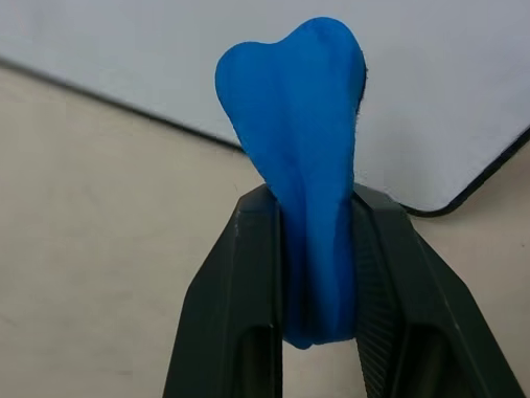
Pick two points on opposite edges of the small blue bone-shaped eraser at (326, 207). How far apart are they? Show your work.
True size: about 5.9 cm
Endpoints: (280, 41), (355, 310)
Size in the image = sqrt((355 - 280)^2 + (310 - 41)^2) = 279 px
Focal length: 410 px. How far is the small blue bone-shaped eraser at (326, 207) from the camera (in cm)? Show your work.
Depth = focal length * true size / size in the image = 410 * 5.9 / 279 = 8.7 cm
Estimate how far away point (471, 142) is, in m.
0.12
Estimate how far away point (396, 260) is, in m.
0.07
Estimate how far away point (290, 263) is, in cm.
7.7
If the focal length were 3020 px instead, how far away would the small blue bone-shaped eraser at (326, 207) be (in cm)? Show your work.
Depth = focal length * true size / size in the image = 3020 * 5.9 / 279 = 63.9 cm
